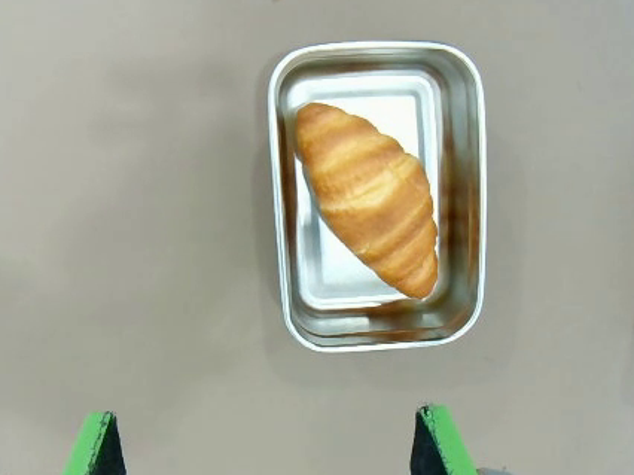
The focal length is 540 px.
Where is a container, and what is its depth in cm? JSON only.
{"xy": [417, 91], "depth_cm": 33.5}
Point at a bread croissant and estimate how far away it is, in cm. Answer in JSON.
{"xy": [371, 188], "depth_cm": 30.8}
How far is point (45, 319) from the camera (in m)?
0.40
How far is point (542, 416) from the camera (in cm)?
39.9
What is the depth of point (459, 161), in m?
0.34
